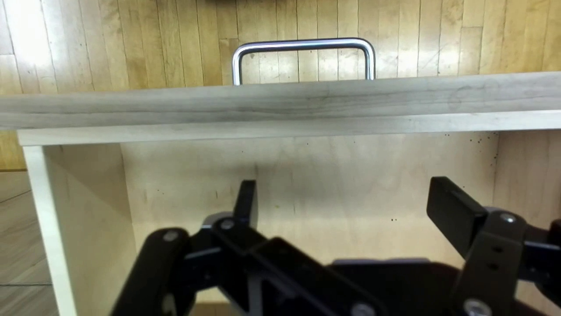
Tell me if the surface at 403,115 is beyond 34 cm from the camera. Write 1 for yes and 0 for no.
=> 0
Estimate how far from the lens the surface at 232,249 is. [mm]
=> About 102 mm.
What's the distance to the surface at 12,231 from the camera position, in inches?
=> About 20.8 in.
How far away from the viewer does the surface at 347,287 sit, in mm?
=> About 77 mm.
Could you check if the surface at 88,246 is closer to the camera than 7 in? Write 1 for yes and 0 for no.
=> 0
